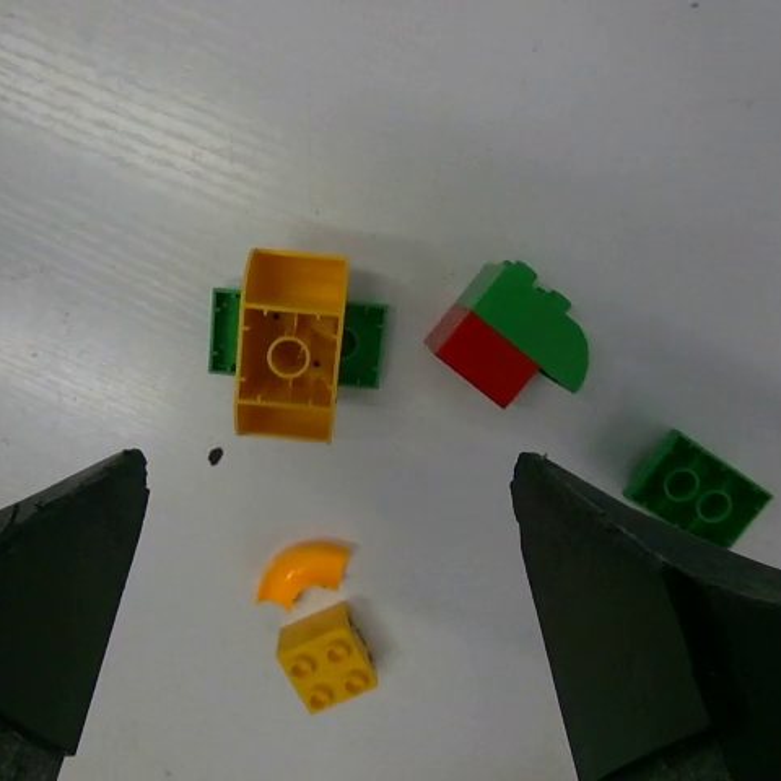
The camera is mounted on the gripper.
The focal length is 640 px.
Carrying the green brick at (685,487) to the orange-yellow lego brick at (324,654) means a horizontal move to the left in the frame.
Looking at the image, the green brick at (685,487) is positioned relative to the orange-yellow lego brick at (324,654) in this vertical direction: up.
